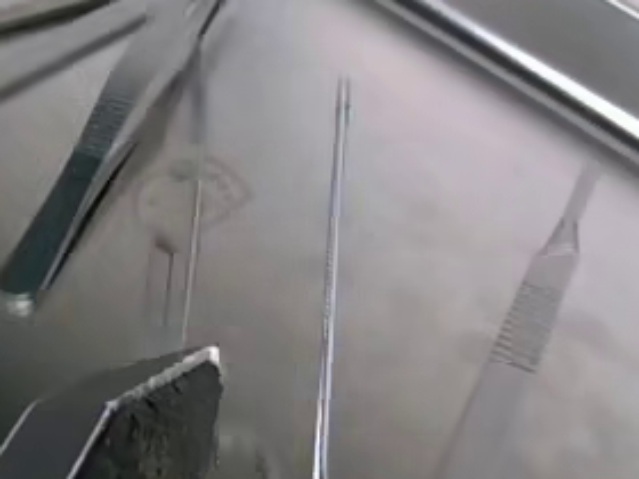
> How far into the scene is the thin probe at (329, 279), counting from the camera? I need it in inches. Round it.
Roughly 7 inches
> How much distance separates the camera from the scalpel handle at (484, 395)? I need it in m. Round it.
Roughly 0.17 meters
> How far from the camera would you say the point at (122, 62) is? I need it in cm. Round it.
Roughly 23 centimeters
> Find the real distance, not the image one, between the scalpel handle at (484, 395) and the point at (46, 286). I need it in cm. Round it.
Roughly 9 centimeters
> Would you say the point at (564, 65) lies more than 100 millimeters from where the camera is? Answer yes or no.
Yes
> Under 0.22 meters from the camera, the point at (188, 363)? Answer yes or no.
Yes
